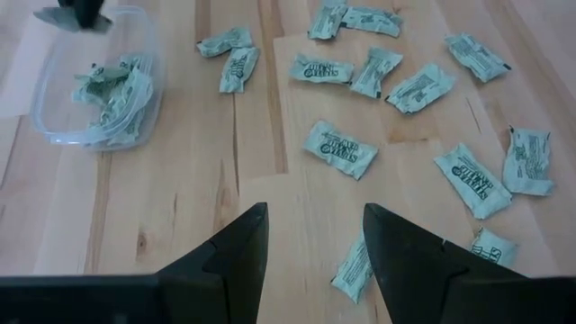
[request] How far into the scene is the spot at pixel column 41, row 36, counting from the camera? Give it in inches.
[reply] 14 in from the camera.
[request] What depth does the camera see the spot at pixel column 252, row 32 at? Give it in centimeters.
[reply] Approximately 32 cm.
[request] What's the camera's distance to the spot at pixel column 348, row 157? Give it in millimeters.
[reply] Roughly 245 mm.
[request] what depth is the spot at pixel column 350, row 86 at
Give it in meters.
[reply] 0.27 m or so.
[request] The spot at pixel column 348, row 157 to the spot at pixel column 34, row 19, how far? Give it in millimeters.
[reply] Around 429 mm, point to point.
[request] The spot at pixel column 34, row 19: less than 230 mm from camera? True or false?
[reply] false
